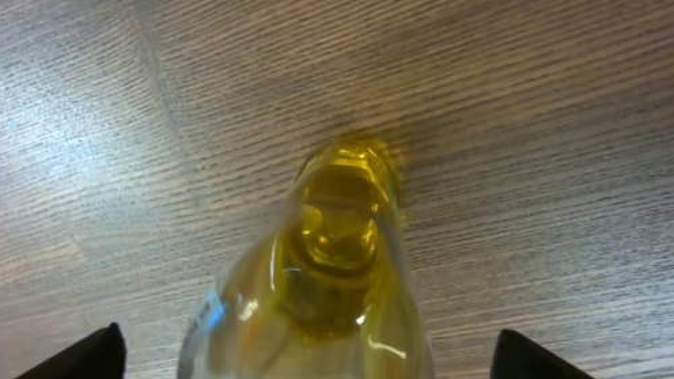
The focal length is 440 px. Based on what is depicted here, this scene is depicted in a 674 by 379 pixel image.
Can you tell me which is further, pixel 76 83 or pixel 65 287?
pixel 65 287

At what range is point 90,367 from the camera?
0.254ft

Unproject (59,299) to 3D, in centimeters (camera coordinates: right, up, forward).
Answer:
(-15.0, -5.9, 22.7)

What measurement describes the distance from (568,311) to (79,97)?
0.798 ft

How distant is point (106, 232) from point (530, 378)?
0.201 m

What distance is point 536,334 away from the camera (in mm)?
207

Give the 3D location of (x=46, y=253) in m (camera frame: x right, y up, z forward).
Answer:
(-0.152, -0.034, 0.220)

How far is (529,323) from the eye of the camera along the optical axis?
206mm

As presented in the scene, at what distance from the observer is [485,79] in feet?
0.589

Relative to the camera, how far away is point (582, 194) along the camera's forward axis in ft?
0.617

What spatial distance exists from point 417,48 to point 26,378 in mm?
163

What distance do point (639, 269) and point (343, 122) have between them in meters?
0.140

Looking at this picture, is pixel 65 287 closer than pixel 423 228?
No

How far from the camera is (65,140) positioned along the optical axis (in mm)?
203

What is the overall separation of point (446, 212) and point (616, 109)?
3.00 inches

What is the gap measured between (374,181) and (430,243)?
4.0cm

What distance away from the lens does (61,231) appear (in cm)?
21.6

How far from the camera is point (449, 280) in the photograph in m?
0.204

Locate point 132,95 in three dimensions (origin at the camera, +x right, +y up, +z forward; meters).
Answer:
(-0.093, 0.043, 0.194)

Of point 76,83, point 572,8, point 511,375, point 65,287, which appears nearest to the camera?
point 511,375

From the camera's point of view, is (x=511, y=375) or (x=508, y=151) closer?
(x=511, y=375)

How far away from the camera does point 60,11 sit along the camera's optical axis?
18.7 centimetres

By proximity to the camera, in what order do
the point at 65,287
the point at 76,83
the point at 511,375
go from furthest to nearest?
the point at 65,287 > the point at 76,83 > the point at 511,375
